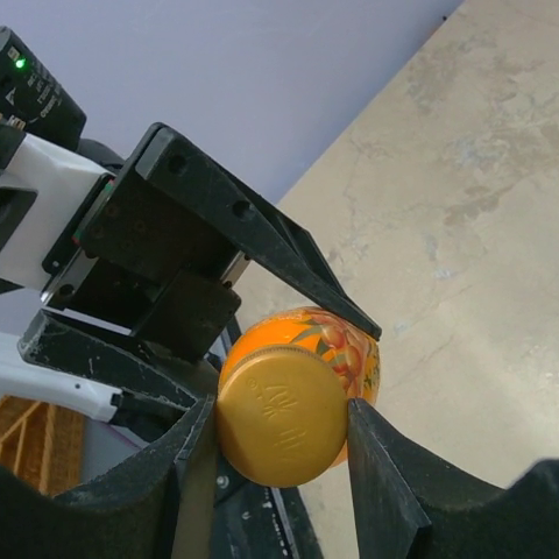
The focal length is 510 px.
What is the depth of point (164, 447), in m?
0.10
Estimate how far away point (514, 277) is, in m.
0.45
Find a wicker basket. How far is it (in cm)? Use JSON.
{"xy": [30, 439], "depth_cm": 89.1}
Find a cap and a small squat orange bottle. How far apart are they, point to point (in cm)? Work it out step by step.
Cap: pixel (281, 408), depth ≈ 13.1 cm
Small squat orange bottle: pixel (302, 363), depth ≈ 13.3 cm
Gap across the image ≈ 1.2 cm
Depth gap = 13.3 − 13.1 = 0.2 cm
Straight-line distance = √(gap across the image² + depth gap²) = √(1.2² + 0.2²) = 1.2 cm
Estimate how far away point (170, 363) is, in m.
0.24
